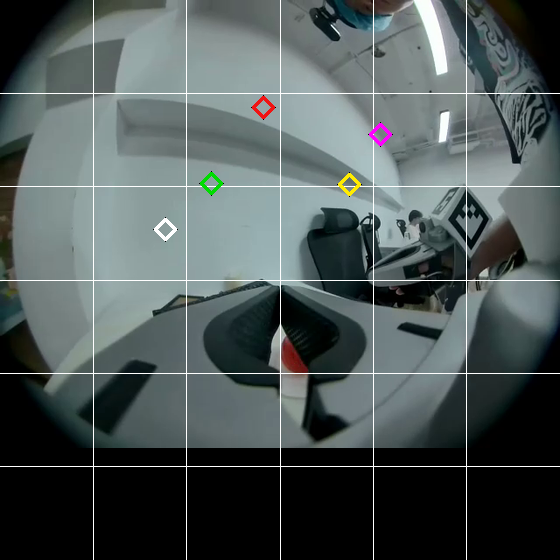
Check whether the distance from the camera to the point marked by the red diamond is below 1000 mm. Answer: Yes.
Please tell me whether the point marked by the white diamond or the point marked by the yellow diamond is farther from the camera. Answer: point marked by the yellow diamond
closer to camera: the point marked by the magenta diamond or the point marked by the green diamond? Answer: point marked by the green diamond
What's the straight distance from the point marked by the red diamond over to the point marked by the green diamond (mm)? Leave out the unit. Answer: 455
